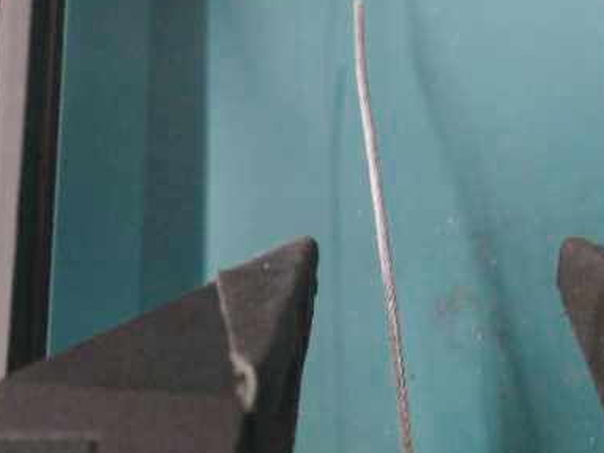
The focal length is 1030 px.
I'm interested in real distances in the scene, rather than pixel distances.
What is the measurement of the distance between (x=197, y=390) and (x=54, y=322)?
14.6cm

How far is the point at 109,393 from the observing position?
0.082 m

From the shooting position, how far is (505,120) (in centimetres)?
22.5

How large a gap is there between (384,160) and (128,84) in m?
0.062

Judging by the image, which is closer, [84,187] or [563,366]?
[563,366]

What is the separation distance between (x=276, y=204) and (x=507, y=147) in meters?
0.052

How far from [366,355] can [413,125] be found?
0.171 ft

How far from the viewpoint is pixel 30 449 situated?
0.249ft

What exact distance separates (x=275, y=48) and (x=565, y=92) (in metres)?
0.066

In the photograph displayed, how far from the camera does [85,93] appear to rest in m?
0.236

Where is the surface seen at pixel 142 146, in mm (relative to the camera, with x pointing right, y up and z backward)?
(-36, 18, -231)

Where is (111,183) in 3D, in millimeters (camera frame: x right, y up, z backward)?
(-43, 10, -230)

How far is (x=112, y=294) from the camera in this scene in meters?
0.222

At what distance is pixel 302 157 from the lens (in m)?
0.227

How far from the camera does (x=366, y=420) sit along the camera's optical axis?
0.690 ft

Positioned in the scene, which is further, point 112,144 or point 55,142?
point 112,144

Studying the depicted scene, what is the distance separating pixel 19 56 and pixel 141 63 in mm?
43

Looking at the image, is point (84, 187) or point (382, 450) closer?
point (382, 450)

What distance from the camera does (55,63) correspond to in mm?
213

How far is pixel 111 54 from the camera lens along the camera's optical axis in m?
0.238

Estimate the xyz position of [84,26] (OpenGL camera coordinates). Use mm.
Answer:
(-51, 47, -241)
